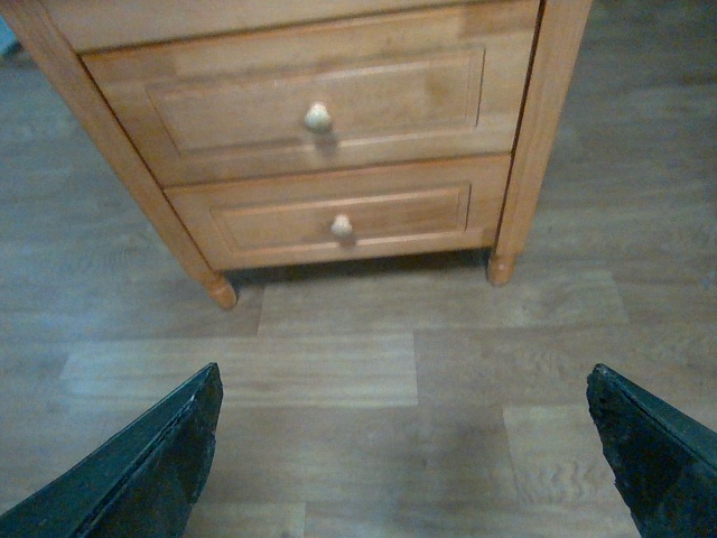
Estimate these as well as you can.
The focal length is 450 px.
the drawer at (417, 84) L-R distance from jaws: 4.1 centimetres to the right
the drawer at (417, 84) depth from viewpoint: 38.5 centimetres
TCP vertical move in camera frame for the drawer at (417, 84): Up
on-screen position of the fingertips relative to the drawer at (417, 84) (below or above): Below
